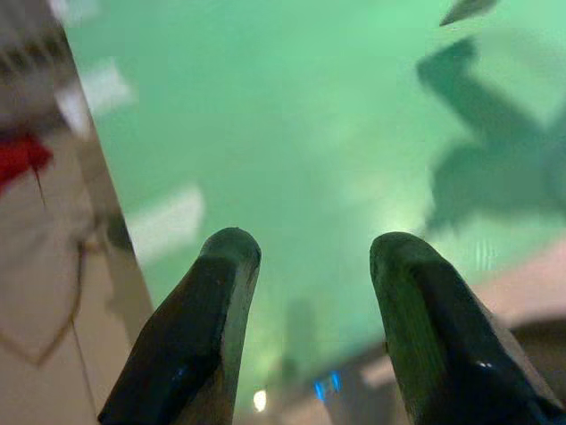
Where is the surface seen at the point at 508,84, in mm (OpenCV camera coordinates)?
(153, -87, 241)

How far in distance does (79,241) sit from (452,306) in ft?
2.760

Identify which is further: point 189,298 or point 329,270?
point 329,270

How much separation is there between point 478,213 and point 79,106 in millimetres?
288

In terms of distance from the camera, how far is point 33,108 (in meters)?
0.817

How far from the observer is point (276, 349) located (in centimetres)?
18.0

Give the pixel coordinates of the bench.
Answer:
(291, 142)

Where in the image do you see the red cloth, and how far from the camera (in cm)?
(19,160), 82.3 cm

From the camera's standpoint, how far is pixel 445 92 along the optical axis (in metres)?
0.242

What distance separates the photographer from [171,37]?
0.290m

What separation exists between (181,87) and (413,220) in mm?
186

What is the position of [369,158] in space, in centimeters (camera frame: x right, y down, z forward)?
(5.4, -3.3, 22.4)

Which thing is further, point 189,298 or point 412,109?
point 412,109

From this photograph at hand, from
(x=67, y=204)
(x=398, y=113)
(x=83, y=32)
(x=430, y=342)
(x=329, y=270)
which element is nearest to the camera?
(x=430, y=342)

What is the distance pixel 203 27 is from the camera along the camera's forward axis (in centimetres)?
29.3

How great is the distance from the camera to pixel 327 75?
258 millimetres

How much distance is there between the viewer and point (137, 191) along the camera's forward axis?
0.227 metres

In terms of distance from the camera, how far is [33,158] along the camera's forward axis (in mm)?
834
